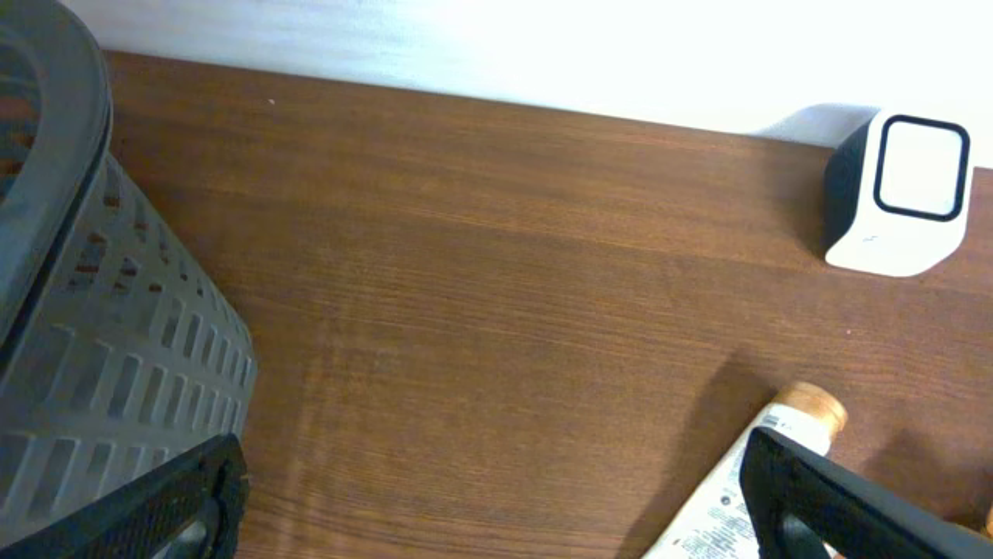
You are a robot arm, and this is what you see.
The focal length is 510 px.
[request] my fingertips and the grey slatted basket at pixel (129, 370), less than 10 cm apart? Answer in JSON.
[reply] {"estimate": false}
